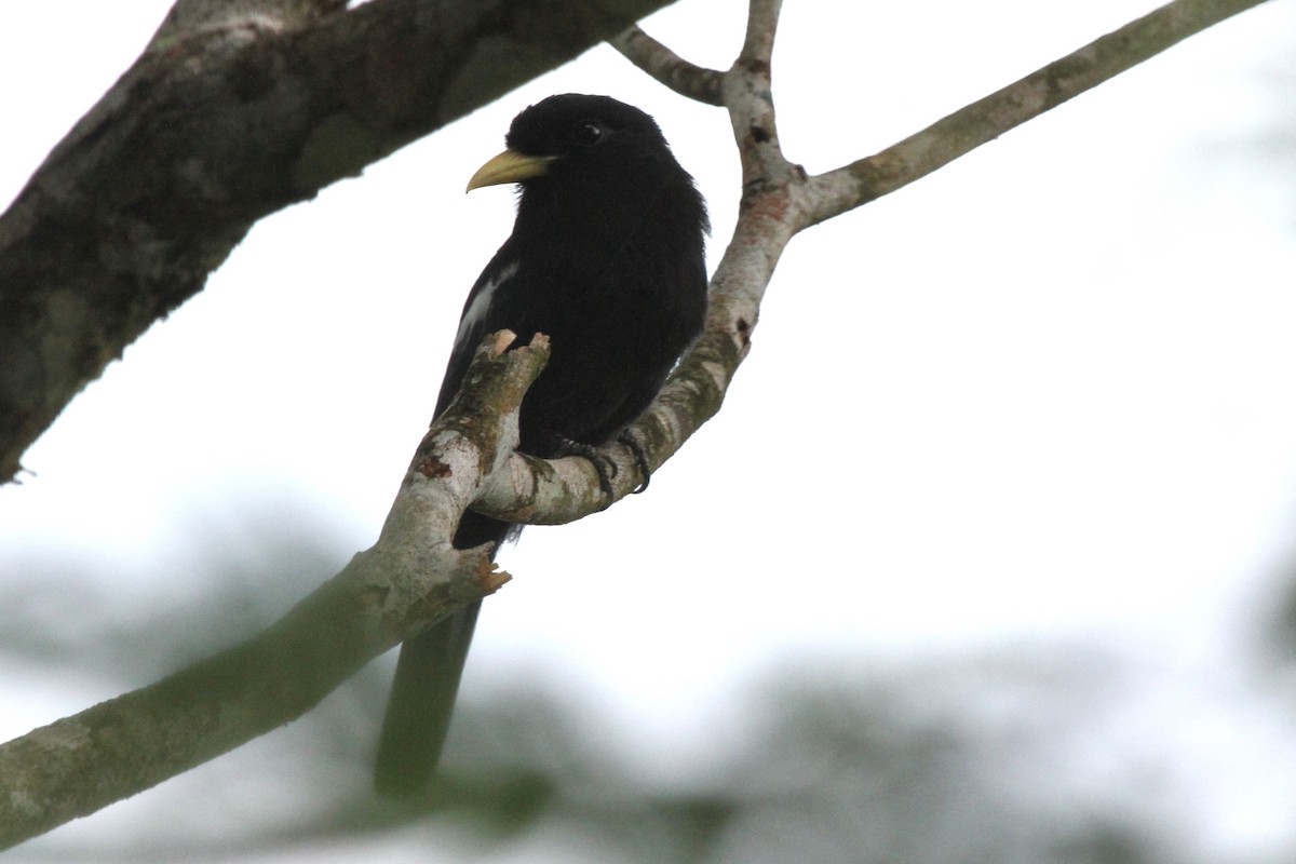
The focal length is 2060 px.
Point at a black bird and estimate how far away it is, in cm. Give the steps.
Position in the image: (592, 322)
Edge pixels: (406, 793), (639, 115)
Span in the image = √((639 - 406)² + (793 - 115)²) = 717 px
True span ≈ 20.5 cm
Depth = focal length × true span / span in the image = 2060 × 20.5 / 717 = 58.9 cm
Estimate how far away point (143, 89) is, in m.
0.349
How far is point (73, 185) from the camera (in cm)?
34.7
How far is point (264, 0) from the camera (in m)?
0.363
